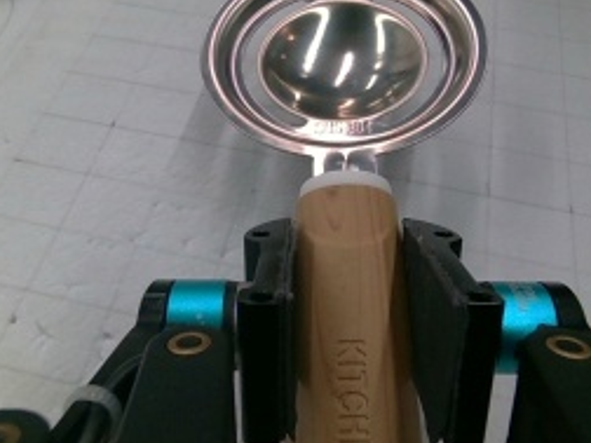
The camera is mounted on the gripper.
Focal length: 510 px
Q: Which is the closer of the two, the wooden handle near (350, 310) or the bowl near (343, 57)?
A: The wooden handle
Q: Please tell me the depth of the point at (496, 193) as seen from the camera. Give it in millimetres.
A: Approximately 152 millimetres
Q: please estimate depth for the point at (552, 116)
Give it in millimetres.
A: Approximately 168 millimetres
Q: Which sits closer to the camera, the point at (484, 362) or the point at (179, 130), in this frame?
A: The point at (484, 362)
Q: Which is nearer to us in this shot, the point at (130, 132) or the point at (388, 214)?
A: The point at (388, 214)
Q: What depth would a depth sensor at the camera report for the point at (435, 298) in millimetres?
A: Approximately 75 millimetres
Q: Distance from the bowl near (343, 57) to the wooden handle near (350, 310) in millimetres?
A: Approximately 72 millimetres
